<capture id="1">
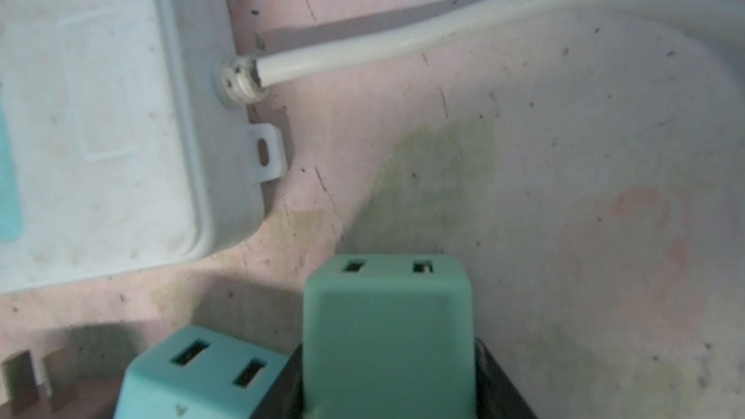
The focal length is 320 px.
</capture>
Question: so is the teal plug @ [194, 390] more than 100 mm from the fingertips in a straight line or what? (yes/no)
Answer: No

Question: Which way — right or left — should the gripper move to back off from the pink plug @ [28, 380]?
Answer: right

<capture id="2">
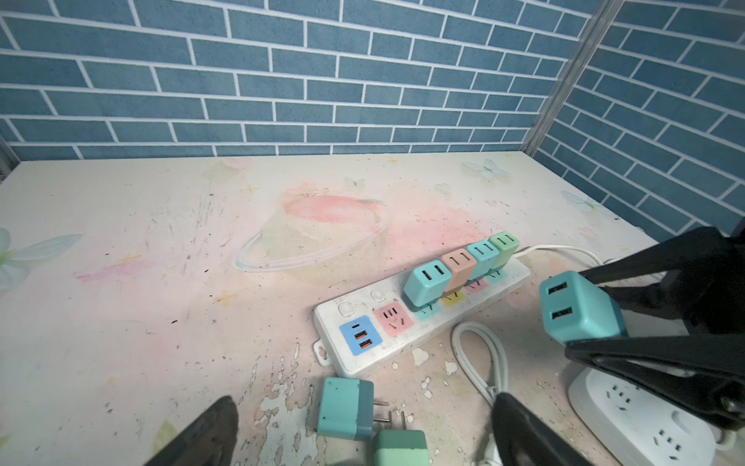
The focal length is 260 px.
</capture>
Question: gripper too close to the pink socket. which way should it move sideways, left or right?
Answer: left

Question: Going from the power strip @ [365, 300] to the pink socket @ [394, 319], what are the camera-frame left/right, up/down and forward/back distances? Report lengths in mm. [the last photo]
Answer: right: 32, down: 18, back: 11

